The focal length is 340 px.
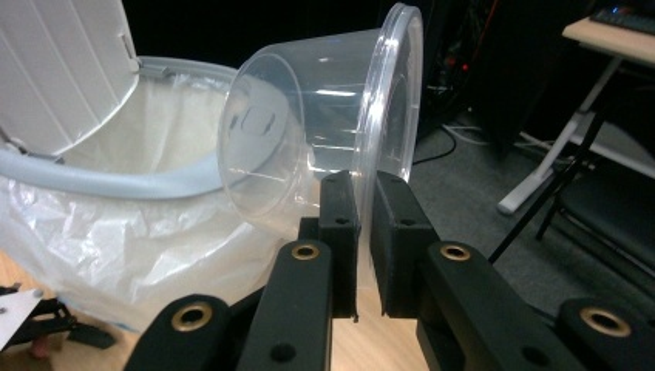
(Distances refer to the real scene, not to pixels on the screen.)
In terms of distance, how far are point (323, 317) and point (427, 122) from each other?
1848 millimetres

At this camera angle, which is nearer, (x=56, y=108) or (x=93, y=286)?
(x=93, y=286)

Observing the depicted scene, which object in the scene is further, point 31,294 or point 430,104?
point 430,104

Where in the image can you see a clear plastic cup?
[325, 146]

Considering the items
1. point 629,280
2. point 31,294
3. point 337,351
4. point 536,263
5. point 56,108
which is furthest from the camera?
point 536,263

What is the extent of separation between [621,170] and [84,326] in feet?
4.41

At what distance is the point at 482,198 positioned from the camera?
59.91 inches

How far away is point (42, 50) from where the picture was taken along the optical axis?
233 millimetres

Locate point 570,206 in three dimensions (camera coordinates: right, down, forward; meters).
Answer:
(0.650, 0.058, 0.889)

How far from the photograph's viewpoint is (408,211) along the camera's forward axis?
3.31 inches

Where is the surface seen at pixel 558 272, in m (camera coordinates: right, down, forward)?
(0.862, 0.328, 1.240)

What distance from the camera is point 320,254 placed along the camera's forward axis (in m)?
0.07

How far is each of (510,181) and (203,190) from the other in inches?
67.67

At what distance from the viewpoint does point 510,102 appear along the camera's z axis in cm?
150.8

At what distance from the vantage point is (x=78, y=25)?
0.26 metres

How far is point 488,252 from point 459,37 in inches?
44.52

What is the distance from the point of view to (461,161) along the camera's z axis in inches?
67.52

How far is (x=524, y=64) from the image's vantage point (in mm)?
1411
